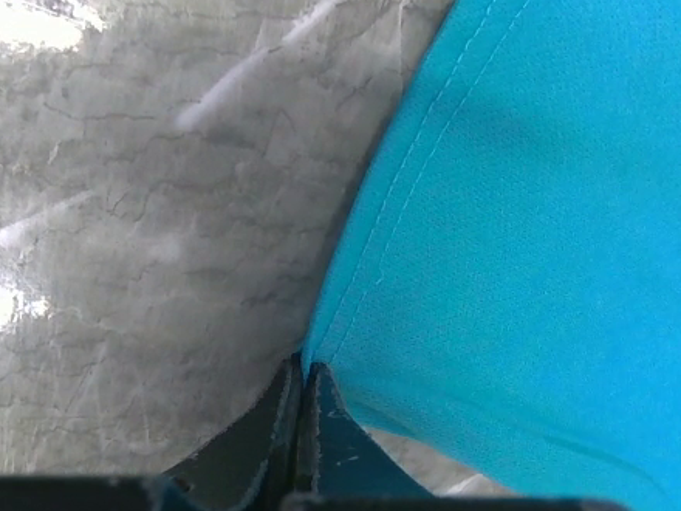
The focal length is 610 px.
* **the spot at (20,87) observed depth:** 11.7 centimeters.
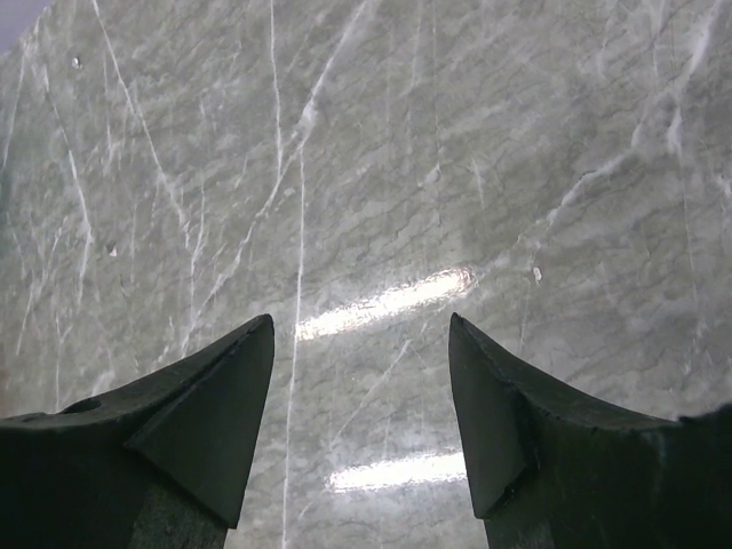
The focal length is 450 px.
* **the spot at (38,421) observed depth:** 6.4 centimeters.
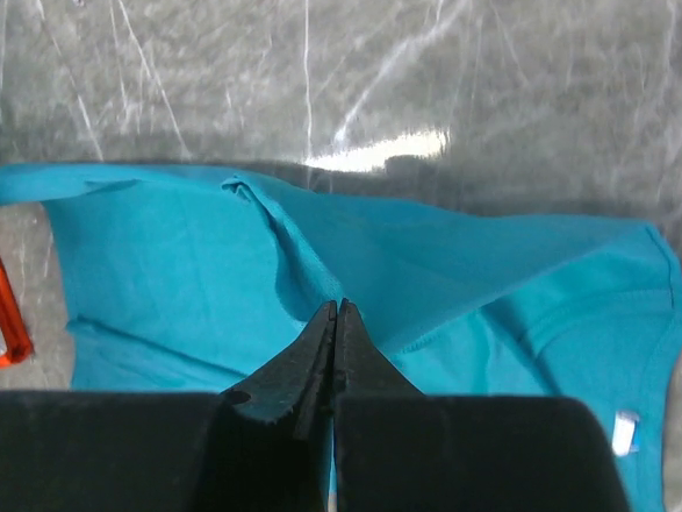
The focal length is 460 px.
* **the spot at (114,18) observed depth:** 40.6 centimeters.
